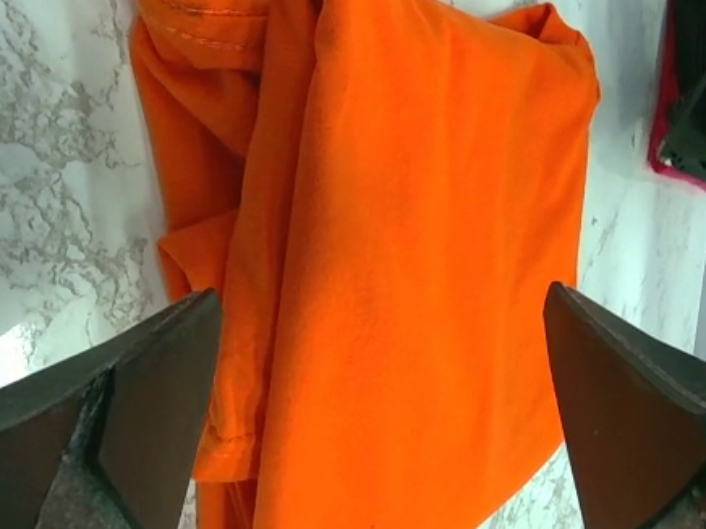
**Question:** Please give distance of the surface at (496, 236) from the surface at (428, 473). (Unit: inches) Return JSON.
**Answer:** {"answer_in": 3.4}

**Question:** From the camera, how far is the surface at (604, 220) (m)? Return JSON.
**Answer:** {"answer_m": 0.426}

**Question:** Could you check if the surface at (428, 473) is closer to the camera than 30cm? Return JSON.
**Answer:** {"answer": true}

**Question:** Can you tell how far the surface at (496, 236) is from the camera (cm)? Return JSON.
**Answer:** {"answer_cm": 23.2}

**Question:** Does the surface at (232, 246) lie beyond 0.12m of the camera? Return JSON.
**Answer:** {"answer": true}

